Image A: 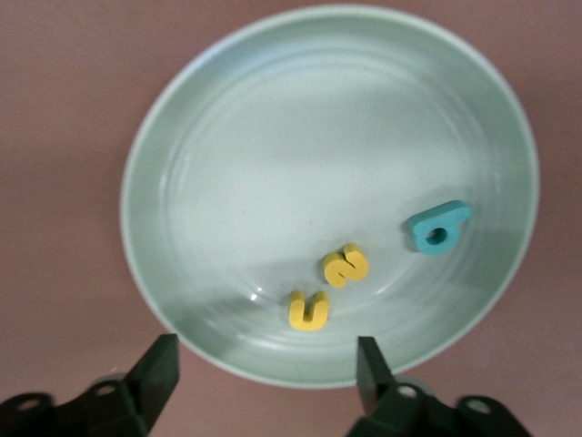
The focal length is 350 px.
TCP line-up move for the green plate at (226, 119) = Left 2.0 cm, up 10.6 cm.
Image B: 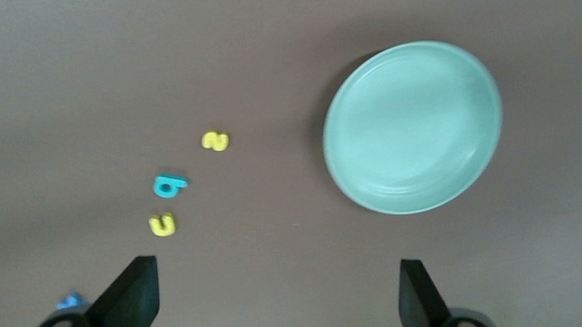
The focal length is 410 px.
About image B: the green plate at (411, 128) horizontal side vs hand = Right.
